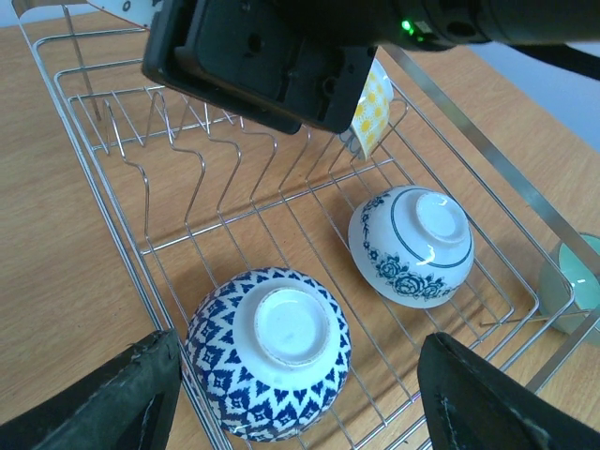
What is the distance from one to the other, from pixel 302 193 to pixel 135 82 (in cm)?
21.7

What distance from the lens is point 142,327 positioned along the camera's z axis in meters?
0.272

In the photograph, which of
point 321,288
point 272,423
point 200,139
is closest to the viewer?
point 272,423

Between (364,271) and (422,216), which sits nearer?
(422,216)

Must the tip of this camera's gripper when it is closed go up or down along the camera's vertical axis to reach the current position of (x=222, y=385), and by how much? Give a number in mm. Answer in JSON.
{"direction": "down", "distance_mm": 60}

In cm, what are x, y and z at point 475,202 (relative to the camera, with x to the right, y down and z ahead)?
(21.9, -2.5, 44.7)

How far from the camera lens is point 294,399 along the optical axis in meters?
0.207

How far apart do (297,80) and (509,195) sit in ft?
1.478

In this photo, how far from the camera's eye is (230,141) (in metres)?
0.383

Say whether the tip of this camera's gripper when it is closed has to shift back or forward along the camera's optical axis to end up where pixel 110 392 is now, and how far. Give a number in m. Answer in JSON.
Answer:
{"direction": "back", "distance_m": 0.033}

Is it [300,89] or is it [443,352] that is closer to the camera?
[443,352]

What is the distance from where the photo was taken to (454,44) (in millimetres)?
83

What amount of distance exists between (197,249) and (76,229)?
97mm

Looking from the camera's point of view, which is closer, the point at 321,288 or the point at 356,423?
the point at 321,288

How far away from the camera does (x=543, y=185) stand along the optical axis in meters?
0.505

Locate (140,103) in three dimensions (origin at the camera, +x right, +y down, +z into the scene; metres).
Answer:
(-0.163, -0.124, 0.380)

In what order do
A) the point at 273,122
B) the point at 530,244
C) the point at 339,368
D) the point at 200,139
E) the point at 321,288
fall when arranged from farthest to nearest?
the point at 530,244
the point at 200,139
the point at 321,288
the point at 339,368
the point at 273,122

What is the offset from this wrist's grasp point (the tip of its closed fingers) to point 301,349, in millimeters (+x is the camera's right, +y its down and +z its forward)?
(2, 40, 119)

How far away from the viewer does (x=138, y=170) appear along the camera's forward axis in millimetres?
340

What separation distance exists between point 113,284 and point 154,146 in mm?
144

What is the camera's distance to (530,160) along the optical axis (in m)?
0.526

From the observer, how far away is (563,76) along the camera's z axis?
0.610 meters

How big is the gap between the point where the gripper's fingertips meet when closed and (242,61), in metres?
0.081

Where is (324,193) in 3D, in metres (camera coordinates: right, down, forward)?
(0.029, -0.030, 0.387)

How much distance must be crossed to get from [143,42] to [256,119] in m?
0.376

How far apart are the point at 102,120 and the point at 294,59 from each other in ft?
1.031

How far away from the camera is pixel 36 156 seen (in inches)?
12.53
